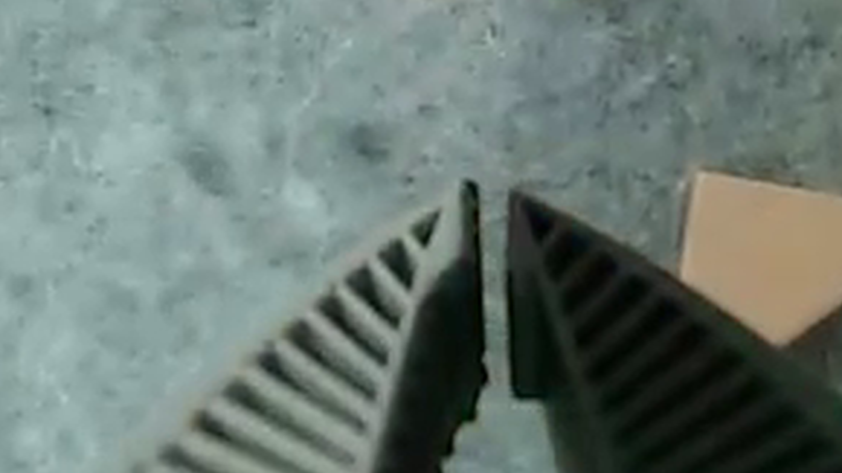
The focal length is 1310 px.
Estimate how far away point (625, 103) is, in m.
0.178
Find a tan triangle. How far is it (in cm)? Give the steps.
Pixel: (776, 256)
Endpoints: (796, 335), (822, 195)
Size in the image = √((822 − 796)² + (335 − 195)²) = 142 px
Real size ≈ 1.8 cm
Depth = focal length × real size ÷ size in the image = 1310 × 1.8 ÷ 142 = 16.6 cm
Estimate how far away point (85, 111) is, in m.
0.172
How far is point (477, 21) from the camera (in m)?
0.178
